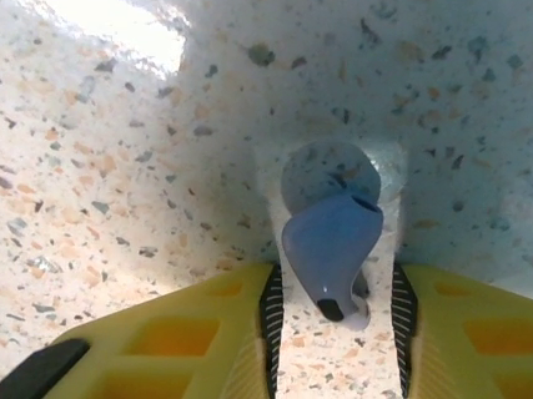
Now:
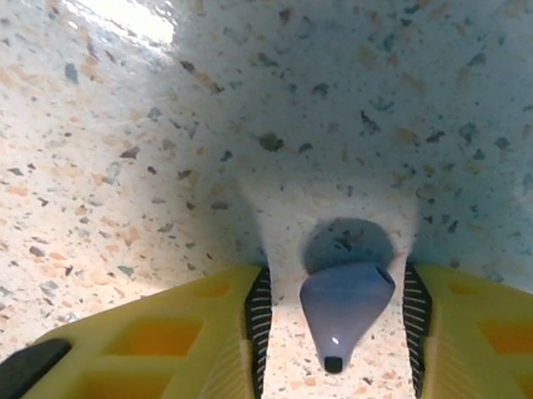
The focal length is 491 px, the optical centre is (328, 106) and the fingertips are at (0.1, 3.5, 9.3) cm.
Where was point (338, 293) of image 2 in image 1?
[331, 230]
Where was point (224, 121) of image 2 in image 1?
[209, 28]
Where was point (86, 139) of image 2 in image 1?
[58, 47]
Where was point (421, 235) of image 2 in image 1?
[422, 171]
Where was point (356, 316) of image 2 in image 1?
[345, 256]
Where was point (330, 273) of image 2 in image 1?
[318, 205]
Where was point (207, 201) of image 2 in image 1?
[190, 125]
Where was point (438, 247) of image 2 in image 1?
[441, 186]
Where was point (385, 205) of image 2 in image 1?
[384, 134]
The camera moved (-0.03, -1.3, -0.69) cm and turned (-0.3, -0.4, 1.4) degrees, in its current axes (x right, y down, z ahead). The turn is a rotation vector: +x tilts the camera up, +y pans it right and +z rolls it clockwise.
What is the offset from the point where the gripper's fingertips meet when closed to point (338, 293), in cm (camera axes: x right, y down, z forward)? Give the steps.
Same point in image 1: (331, 230)
Lens distortion: small
Corrected for the turn = (331, 230) rotated by (0.3, 0.4, -1.4) degrees = (337, 227)
Parallax in y = 227 - 293 = -66 px
Pixels from centre = 227 - 106 = 121 px
Depth = (focal length · move down - pixels from centre · move ahead) / parallax = (491 · (-1.3) - 121 · (-0.69)) / (-66) = (-638.3 - (-83.49)) / (-66) = -554.81 / (-66) = 8.4 cm
Right of the camera = (x - centre x) · depth / focal length = (338 - 328) · 8.4 / 491 = 0.2 cm
Down from the camera = (y - centre y) · depth / focal length = (293 - 106) · 8.4 / 491 = 3.2 cm
Offset = (right, down, depth) - fingertips = (0.2, 3.2, 8.4) - (0.1, 3.5, 9.3) = (0.1, -0.3, -0.9) cm
Between the fingers? yes
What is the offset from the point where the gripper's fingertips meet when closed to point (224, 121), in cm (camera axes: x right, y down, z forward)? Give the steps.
Same point in image 1: (209, 28)
Lens distortion: small
Corrected for the turn = (209, 28) rotated by (0.3, 0.4, -1.4) degrees = (211, 28)
Parallax in y = 28 - 121 = -93 px
Pixels from centre = 28 - 106 = -78 px
Depth = (focal length · move down - pixels from centre · move ahead) / parallax = (491 · (-1.3) - (-78) · (-0.69)) / (-93) = (-638.3 - 53.82) / (-93) = -692.12 / (-93) = 7.4 cm
Right of the camera = (x - centre x) · depth / focal length = (224 - 328) · 7.4 / 491 = -1.6 cm
Down from the camera = (y - centre y) · depth / focal length = (121 - 106) · 7.4 / 491 = 0.2 cm
Offset = (right, down, depth) - fingertips = (-1.6, 0.2, 7.4) - (0.1, 3.5, 9.3) = (-1.7, -3.3, -1.9) cm
Between the fingers? no
